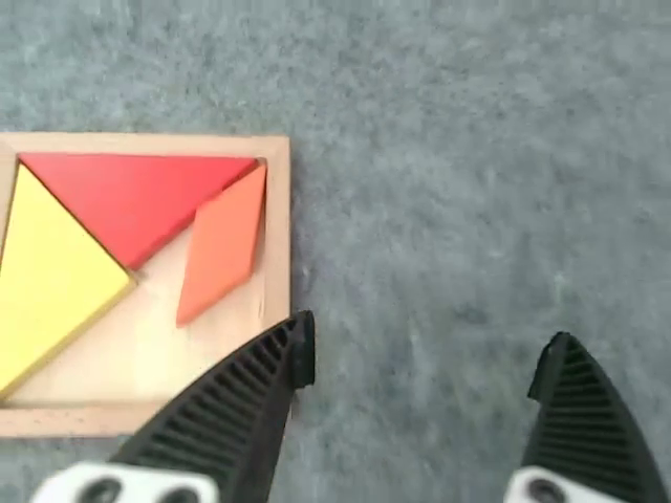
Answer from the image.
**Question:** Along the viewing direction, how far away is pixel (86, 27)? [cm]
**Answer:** 22.2 cm

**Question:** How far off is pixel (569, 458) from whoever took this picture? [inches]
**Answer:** 3.3 in

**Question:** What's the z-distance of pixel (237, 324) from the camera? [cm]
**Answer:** 19.2 cm

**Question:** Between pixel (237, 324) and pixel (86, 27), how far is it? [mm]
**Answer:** 159 mm

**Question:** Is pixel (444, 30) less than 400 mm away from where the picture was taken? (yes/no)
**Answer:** Yes

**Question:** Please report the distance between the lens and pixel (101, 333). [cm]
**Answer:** 18.5 cm

